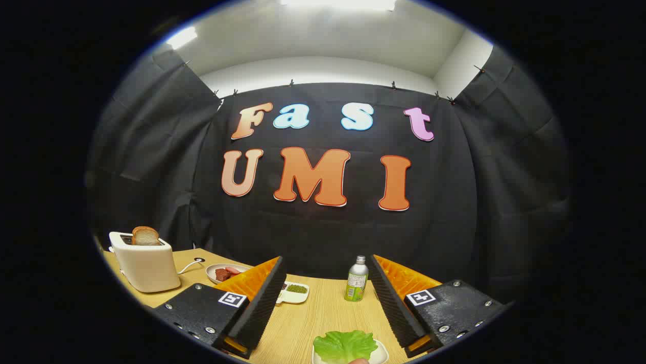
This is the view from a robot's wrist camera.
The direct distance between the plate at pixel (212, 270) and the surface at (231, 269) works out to 8.7 cm.
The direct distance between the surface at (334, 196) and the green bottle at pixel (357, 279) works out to 48.3 cm.
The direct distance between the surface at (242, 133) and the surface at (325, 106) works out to 61.8 cm.
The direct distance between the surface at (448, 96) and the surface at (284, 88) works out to 138.7 cm.
